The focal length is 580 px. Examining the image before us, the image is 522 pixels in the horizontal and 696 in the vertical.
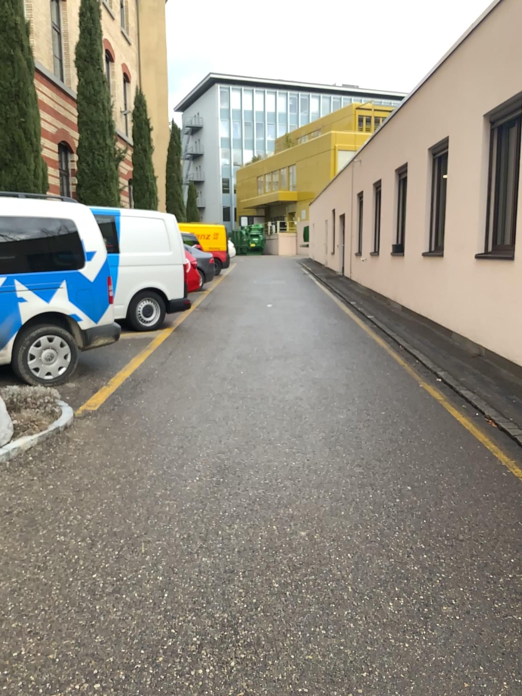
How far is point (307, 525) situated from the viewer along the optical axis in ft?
10.2

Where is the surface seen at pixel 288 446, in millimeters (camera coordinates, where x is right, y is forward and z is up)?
(205, 4219, -767)

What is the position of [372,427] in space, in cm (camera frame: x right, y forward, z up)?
(89, 459, -68)

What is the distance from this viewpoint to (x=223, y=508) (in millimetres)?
3289

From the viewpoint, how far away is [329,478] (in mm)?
3689

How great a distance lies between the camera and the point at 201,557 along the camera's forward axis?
2.79 m

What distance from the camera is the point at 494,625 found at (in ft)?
7.75

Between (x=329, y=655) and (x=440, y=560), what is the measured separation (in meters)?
0.89

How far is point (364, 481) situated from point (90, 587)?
181 cm

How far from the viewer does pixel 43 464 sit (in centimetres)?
383

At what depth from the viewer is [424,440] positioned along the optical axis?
4.36 m

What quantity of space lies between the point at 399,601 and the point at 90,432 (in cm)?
278

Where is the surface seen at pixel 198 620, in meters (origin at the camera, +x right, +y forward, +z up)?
(-0.25, 2.35, -1.13)

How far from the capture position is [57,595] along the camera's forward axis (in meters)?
2.47

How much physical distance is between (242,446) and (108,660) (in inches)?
85.9

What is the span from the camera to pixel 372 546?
292 centimetres

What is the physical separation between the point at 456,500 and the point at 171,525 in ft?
5.53

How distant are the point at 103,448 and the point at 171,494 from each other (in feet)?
3.07
